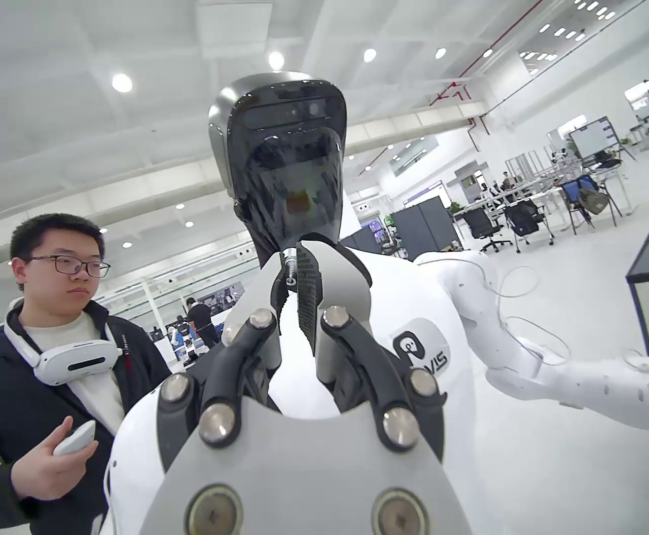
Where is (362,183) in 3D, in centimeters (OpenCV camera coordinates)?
(132.4, -204.7, 655.1)

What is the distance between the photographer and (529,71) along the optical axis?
4.67m

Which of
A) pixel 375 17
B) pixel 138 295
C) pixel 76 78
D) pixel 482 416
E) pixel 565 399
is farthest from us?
pixel 138 295

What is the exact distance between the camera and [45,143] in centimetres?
325.7

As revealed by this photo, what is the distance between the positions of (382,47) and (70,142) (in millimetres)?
5265

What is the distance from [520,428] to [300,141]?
5.626 ft

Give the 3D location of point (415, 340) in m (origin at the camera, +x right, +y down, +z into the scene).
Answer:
(0.105, 0.084, 0.248)

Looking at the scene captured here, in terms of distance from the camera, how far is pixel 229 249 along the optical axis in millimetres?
6349

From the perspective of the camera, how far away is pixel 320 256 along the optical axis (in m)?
0.11

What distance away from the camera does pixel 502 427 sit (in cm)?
120.1

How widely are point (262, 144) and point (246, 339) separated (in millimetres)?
226

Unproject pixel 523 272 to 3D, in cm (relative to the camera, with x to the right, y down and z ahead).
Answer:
(253.0, 16.2, 278.4)

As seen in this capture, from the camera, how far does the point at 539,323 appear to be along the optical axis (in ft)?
6.33

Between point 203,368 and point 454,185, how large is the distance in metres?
7.14

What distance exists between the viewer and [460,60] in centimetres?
500.8

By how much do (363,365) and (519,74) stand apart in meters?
7.70

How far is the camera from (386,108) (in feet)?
18.72

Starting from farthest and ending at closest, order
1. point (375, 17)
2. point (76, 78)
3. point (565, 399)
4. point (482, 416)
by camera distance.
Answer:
point (375, 17)
point (76, 78)
point (482, 416)
point (565, 399)

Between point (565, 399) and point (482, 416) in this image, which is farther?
point (482, 416)

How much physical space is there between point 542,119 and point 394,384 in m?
7.24

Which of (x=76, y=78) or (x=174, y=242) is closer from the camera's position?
(x=76, y=78)

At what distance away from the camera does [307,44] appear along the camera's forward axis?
11.832ft

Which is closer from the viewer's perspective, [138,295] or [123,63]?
[123,63]
